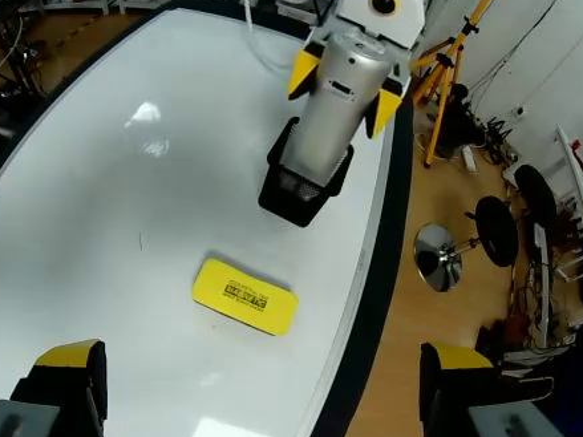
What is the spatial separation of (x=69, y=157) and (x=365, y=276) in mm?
456

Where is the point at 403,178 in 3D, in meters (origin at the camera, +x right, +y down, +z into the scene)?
(0.189, -0.067, 0.444)

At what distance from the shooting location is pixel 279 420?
0.257m

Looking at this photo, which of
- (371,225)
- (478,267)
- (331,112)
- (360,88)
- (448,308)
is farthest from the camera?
(478,267)

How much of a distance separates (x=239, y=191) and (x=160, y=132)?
0.154m

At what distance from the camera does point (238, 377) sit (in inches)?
10.51

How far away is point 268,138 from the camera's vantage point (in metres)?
0.402

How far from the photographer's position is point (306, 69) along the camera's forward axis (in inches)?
7.69

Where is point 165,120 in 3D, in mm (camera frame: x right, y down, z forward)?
(-187, -150, 373)

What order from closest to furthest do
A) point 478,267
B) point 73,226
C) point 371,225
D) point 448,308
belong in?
point 73,226, point 371,225, point 448,308, point 478,267

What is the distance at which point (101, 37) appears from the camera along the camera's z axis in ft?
4.748

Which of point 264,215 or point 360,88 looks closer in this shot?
point 360,88

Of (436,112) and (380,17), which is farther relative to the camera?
(436,112)

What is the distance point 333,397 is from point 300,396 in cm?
4.4

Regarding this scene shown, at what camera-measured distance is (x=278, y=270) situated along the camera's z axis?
12.91 inches

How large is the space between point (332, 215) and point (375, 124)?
19.3 centimetres

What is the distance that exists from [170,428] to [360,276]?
29.6cm

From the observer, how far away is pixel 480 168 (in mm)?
1869

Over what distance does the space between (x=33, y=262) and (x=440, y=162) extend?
2.057 metres

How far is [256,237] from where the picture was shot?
33.7 cm

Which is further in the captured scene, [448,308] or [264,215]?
[448,308]

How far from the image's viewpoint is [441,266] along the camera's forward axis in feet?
4.406

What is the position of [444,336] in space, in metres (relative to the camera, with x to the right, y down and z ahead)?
(0.815, 0.603, 1.217)
